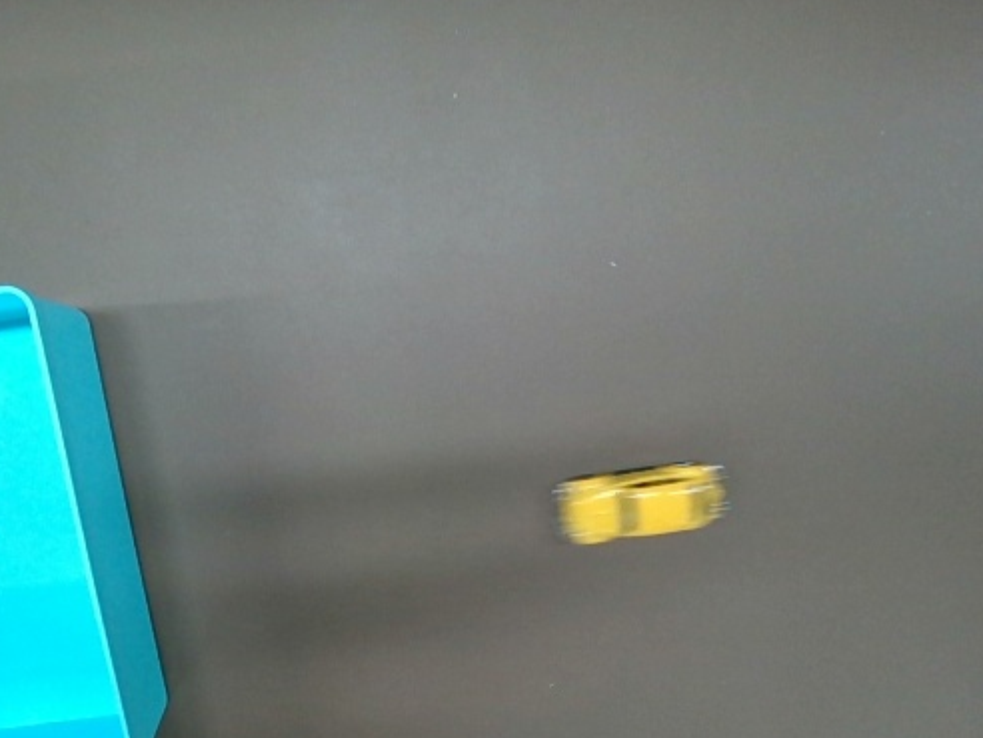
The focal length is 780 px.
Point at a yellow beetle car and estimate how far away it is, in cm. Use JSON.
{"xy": [640, 503], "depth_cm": 52.8}
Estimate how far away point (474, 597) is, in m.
0.572
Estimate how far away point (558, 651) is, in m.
0.582
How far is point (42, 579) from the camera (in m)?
0.565
